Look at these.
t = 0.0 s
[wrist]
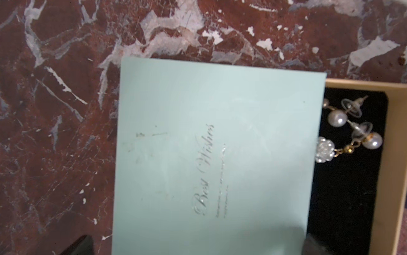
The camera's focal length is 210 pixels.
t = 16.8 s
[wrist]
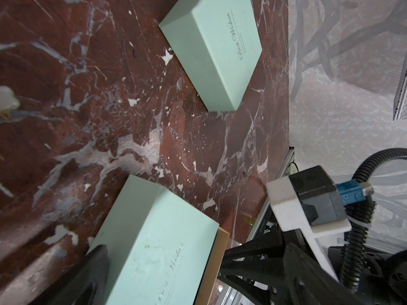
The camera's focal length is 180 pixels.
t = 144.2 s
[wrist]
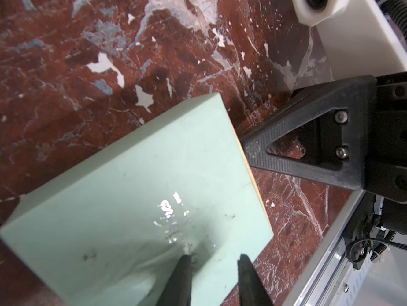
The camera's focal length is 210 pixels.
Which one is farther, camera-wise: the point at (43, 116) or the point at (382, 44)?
the point at (382, 44)

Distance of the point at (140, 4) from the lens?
11.0 cm

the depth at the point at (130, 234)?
8.3 cm

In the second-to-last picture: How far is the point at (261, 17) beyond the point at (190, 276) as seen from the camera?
16.0 cm

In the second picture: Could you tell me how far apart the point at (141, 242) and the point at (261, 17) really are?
34.6 cm

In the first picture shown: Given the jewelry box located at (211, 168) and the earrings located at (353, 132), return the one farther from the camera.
the earrings

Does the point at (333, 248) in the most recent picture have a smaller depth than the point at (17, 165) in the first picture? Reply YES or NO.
NO

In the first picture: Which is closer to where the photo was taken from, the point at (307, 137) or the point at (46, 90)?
the point at (307, 137)

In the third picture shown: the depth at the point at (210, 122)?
9.8 cm

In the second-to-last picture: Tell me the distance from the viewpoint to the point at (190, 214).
13.1 cm

